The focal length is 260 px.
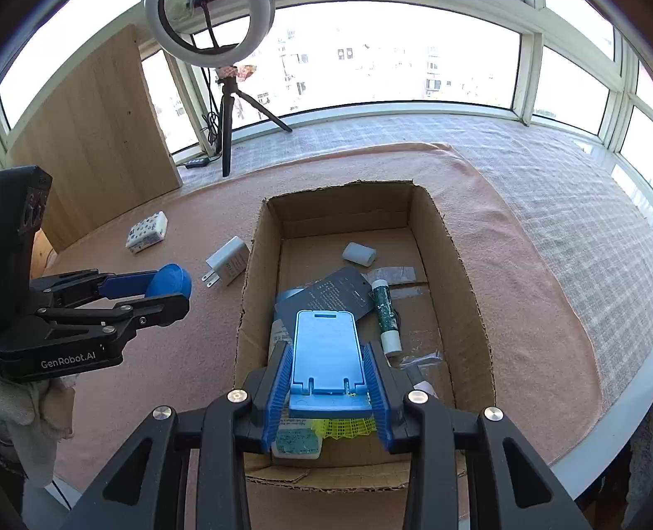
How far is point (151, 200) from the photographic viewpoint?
464 millimetres

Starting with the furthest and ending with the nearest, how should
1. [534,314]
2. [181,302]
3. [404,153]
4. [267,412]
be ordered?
[404,153]
[534,314]
[181,302]
[267,412]

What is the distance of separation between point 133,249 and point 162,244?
0.061 meters

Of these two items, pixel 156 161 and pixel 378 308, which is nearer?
pixel 378 308

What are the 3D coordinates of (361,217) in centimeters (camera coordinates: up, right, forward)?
(5.4, 3.9, 28.6)

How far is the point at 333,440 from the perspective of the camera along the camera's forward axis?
16.9 centimetres

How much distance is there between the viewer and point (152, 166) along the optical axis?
1.367 ft

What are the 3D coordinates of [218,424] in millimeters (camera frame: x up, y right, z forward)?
(-45, -31, 58)

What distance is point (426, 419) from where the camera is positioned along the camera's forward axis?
6.2 centimetres

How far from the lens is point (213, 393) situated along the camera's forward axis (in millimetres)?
207

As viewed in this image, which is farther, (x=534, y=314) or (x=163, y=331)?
(x=163, y=331)

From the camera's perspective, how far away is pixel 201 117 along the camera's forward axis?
0.448 meters

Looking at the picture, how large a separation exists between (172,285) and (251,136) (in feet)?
1.645

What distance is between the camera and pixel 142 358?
0.775 ft

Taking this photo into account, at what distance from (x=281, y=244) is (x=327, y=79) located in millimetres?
463

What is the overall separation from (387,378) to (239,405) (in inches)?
2.05

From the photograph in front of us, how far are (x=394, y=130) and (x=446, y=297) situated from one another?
42.4 centimetres

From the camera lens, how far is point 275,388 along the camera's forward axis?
80mm

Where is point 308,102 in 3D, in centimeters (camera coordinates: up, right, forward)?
(39.6, -4.4, 53.3)

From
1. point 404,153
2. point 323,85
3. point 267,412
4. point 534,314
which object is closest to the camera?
point 267,412

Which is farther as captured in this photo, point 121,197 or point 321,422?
point 121,197

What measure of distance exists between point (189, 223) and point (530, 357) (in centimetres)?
49.1

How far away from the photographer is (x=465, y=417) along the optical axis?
6.5 centimetres
